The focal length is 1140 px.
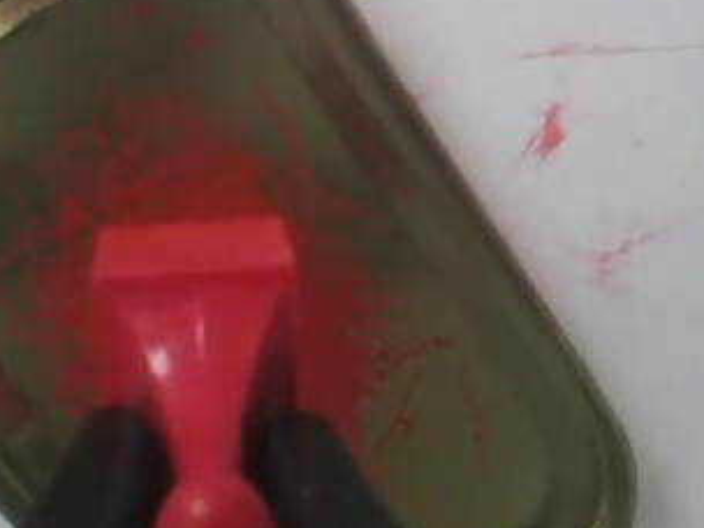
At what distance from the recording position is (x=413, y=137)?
17.8 cm

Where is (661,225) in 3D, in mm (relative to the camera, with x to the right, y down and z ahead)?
(48, -6, 188)

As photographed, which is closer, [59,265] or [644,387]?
[59,265]

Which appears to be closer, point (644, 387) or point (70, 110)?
point (70, 110)

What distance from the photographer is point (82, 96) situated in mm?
167

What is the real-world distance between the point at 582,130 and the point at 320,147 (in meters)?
0.041

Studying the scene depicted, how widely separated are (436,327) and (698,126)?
5.0 cm

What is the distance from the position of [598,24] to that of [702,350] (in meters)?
0.056

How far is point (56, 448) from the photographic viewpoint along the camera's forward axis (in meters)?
0.179

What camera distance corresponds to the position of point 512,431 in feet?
0.623

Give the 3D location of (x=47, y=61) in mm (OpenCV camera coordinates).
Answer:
(-45, -30, 165)

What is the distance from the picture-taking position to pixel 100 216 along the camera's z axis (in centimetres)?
17.1

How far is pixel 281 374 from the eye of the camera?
115 mm

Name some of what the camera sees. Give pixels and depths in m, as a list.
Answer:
- red stamp [193,323]: 0.110 m

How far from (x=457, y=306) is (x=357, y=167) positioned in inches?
1.09

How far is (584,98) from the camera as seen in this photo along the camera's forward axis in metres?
0.182

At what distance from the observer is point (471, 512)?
19.1 cm
